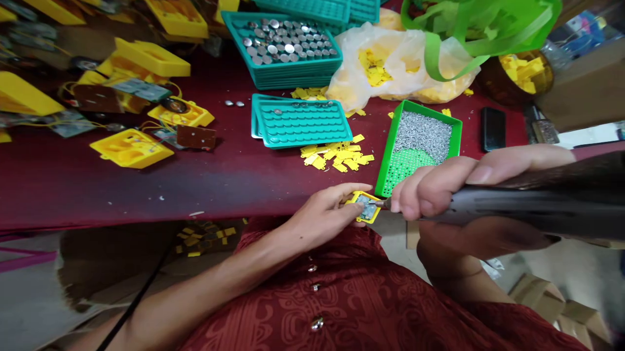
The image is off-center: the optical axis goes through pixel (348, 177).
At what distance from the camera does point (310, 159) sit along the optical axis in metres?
0.255

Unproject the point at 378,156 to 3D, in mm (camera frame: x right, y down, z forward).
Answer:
(56, -52, 295)

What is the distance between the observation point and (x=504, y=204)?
72 mm

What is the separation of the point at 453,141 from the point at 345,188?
0.948 ft

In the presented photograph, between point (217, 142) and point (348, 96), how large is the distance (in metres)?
0.223

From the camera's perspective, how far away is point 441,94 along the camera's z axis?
33.0cm

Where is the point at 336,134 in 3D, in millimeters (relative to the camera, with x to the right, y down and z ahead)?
(-21, -92, 255)

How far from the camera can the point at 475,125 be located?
399mm

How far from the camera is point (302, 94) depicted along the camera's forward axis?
26.7 centimetres

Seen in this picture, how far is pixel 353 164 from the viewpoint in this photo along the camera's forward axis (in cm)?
27.5

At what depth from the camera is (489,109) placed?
393 millimetres

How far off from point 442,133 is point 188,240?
1.190 metres

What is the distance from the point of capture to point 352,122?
0.957ft

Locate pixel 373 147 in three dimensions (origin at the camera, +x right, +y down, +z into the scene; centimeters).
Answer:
(4.7, -7.3, 29.6)

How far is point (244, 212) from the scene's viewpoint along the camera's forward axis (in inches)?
8.81
